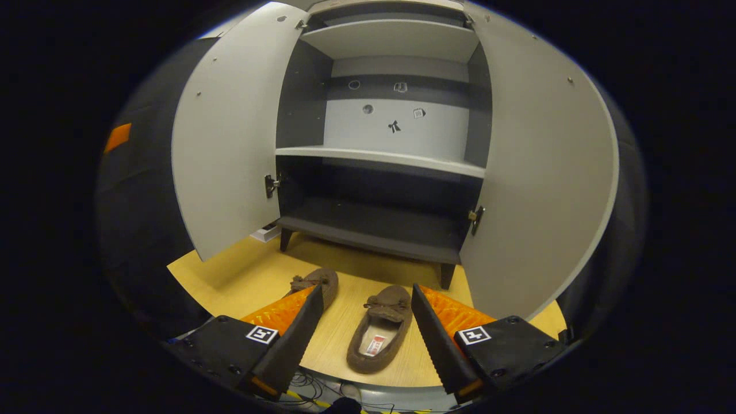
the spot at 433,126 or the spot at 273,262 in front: spot at 273,262
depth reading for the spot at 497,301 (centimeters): 15.8
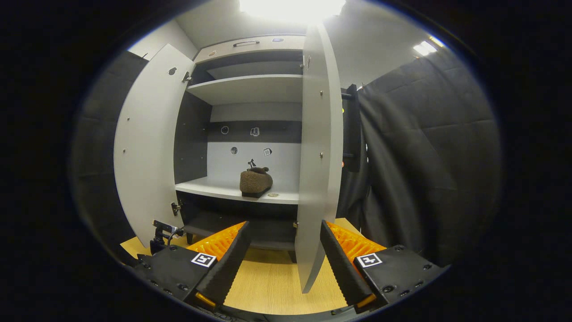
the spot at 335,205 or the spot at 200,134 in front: spot at 335,205
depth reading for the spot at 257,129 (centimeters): 66.0
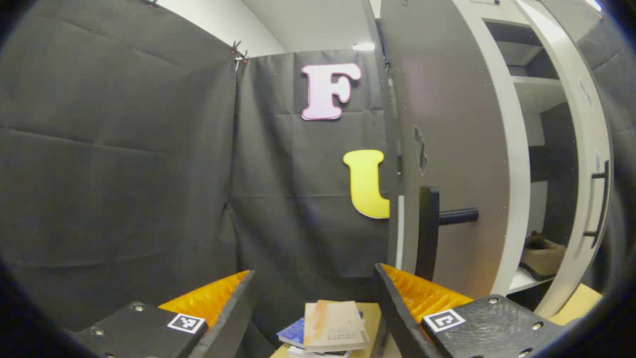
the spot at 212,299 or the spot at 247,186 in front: spot at 212,299
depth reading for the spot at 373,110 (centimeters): 106.4
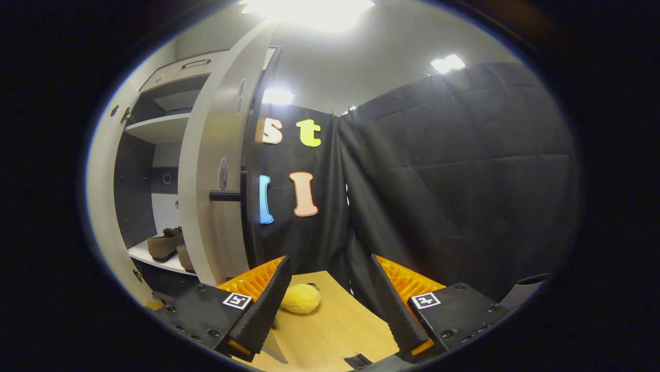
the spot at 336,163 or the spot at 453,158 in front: spot at 453,158
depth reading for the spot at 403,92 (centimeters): 67.1
